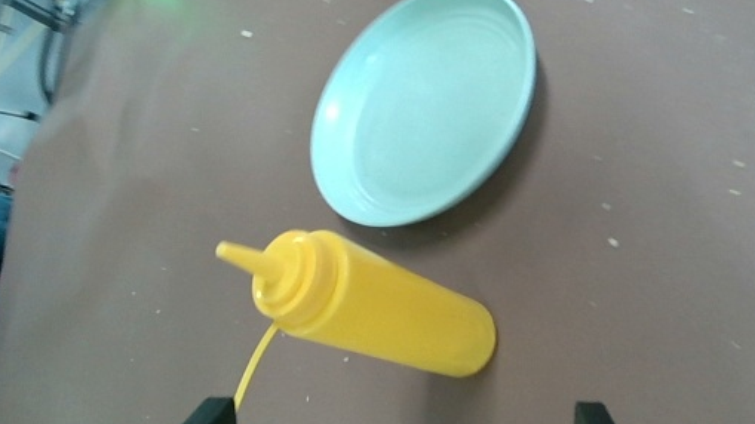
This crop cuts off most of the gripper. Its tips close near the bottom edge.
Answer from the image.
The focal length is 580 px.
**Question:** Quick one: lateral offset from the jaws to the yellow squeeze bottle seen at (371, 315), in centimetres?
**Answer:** That's 2.1 cm to the left.

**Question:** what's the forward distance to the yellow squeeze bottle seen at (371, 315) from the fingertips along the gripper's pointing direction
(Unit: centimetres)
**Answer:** That'd be 7.8 cm.

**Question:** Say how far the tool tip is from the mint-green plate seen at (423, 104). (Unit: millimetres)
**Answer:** roughly 310 mm

